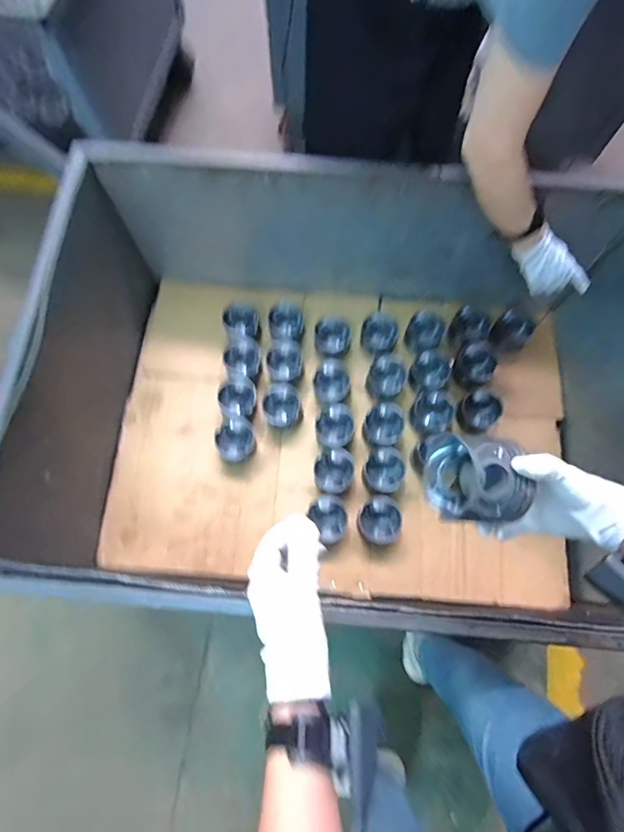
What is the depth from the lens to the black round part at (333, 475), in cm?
98.5
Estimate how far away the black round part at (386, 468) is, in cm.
98.1
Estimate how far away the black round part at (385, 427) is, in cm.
100.8
